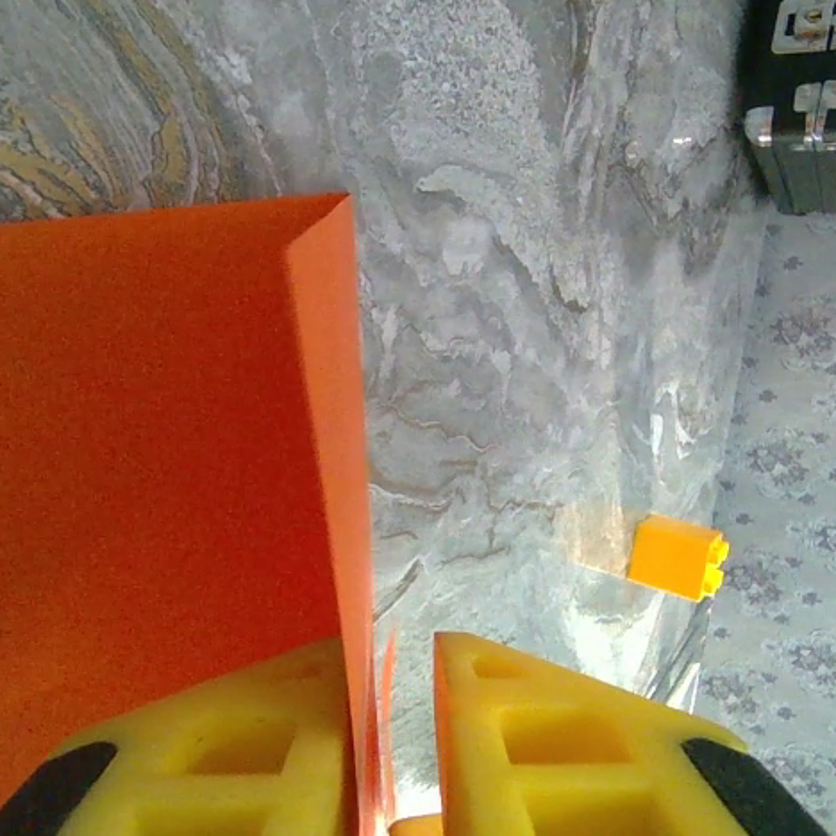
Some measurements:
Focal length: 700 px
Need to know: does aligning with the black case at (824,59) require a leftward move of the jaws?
no
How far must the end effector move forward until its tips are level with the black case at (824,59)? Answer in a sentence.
Depth-wise, along the approach, the black case at (824,59) lies in front of the fingers by 31 cm.
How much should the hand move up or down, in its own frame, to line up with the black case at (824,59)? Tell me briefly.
The gripper should go 8 cm up.
